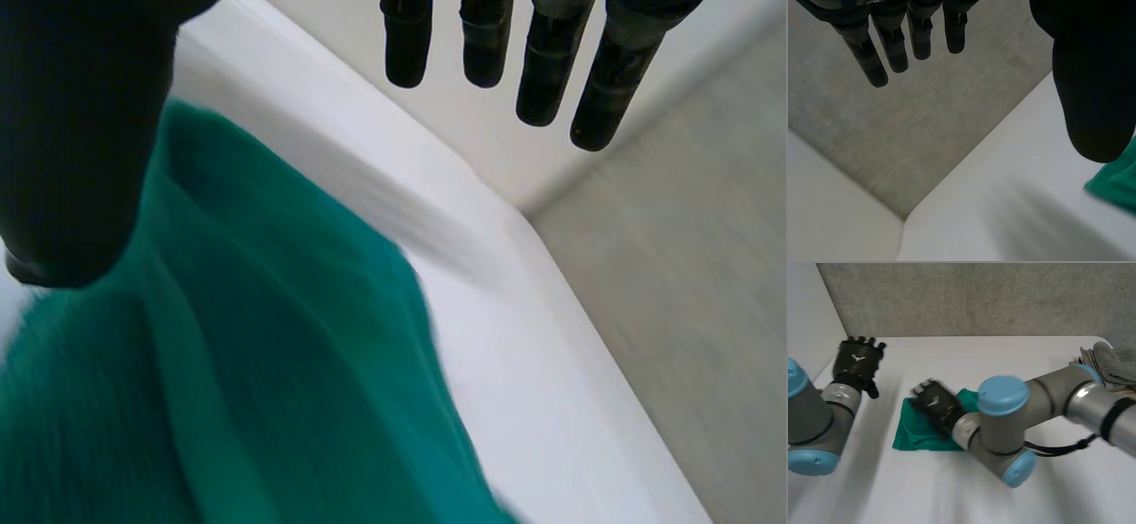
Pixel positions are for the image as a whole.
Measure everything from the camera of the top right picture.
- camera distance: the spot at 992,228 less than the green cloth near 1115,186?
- no
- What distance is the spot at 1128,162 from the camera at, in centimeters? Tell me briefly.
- The range from the camera to the spot at 1128,162 is 23.4cm.
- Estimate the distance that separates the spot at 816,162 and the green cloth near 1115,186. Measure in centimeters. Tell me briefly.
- Between the spot at 816,162 and the green cloth near 1115,186, the distance is 64.3cm.
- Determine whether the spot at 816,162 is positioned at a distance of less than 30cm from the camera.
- no
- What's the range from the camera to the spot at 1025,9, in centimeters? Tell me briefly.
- The spot at 1025,9 has a depth from the camera of 63.5cm.
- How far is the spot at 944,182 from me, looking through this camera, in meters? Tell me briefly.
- The spot at 944,182 appears at a camera distance of 0.644m.
